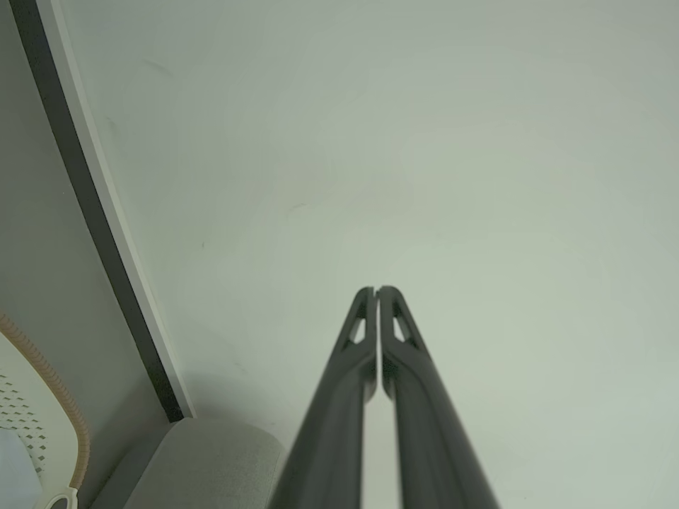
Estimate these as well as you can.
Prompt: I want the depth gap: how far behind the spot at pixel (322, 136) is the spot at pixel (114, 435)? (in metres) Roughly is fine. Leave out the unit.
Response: 0.15

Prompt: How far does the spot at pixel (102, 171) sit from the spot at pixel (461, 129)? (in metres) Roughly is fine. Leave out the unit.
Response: 0.58

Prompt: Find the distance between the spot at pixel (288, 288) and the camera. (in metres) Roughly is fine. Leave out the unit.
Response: 0.67

